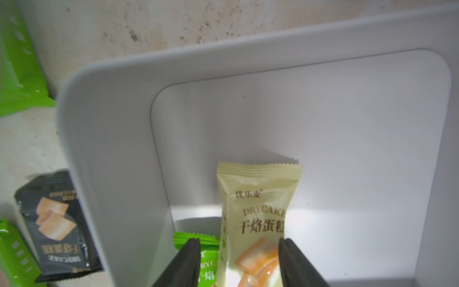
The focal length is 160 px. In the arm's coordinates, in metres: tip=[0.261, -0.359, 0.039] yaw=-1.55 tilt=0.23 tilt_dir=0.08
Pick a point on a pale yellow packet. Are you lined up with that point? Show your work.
Pale yellow packet: at (257, 188)
Spot straight below the gripper: (232, 238)
Offset right in the picture ≈ 0.016 m
Offset up in the picture ≈ 0.026 m
Picture right, in the arm's axes = (cos(yaw), sin(yaw)) = (cos(-1.55), sin(-1.55)) = (0.021, -1.000)
Picture up, in the arm's axes = (-sin(yaw), cos(yaw)) = (1.000, 0.021)
Move = offset right · picture right + offset up · picture up = 0.016 · (0.021, -1.000) + 0.026 · (1.000, 0.021) = (0.026, -0.015) m
New position = tip + move = (0.261, -0.359) + (0.026, -0.015) = (0.287, -0.374) m
Length of the move = √(0.026² + (-0.015)²) = 0.030 m
Lined up (within 0.02 m)? 0.030 ≥ 0.02, so no
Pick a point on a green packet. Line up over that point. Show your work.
Green packet: at (209, 241)
Spot straight below the gripper: (232, 238)
Offset right in the picture ≈ -0.016 m
Offset up in the picture ≈ -0.015 m
Picture right, in the arm's axes = (cos(yaw), sin(yaw)) = (cos(-1.55), sin(-1.55)) = (0.021, -1.000)
Picture up, in the arm's axes = (-sin(yaw), cos(yaw)) = (1.000, 0.021)
Move = offset right · picture right + offset up · picture up = -0.016 · (0.021, -1.000) + (-0.015) · (1.000, 0.021) = (-0.015, 0.016) m
New position = tip + move = (0.261, -0.359) + (-0.015, 0.016) = (0.246, -0.343) m
Length of the move = √((-0.015)² + 0.016²) = 0.022 m
Already lined up (within 0.02 m)? 0.022 ≥ 0.02, so no
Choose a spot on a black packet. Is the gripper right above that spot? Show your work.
Black packet: at (67, 258)
Spot straight below the gripper: (232, 238)
Offset right in the picture ≈ -0.126 m
Offset up in the picture ≈ -0.032 m
Picture right, in the arm's axes = (cos(yaw), sin(yaw)) = (cos(-1.55), sin(-1.55)) = (0.021, -1.000)
Picture up, in the arm's axes = (-sin(yaw), cos(yaw)) = (1.000, 0.021)
Move = offset right · picture right + offset up · picture up = -0.126 · (0.021, -1.000) + (-0.032) · (1.000, 0.021) = (-0.035, 0.125) m
New position = tip + move = (0.261, -0.359) + (-0.035, 0.125) = (0.226, -0.234) m
Length of the move = √((-0.035)² + 0.125²) = 0.130 m
Lined up (within 0.02 m)? 0.130 ≥ 0.02, so no
